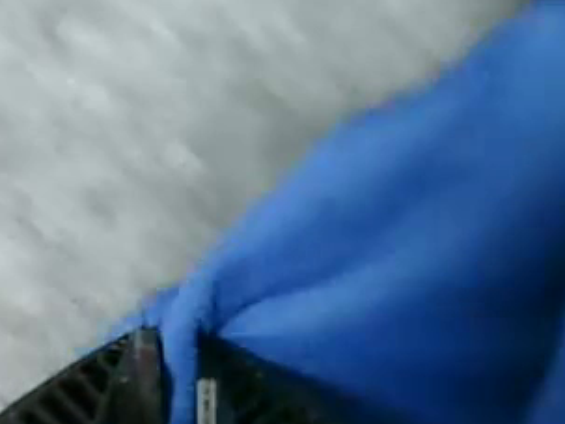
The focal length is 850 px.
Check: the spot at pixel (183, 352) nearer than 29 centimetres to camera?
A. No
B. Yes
B.
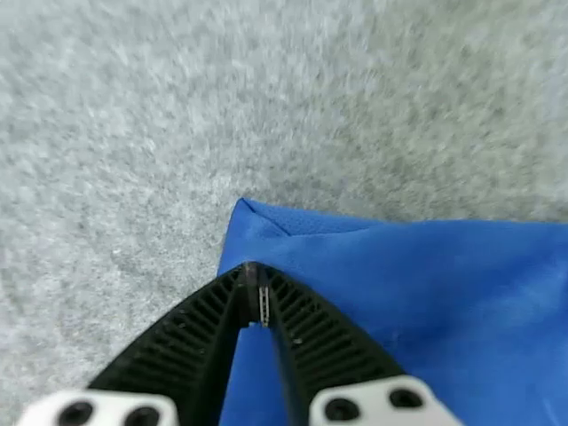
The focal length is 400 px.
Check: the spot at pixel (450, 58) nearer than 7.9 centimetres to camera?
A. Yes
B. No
B.
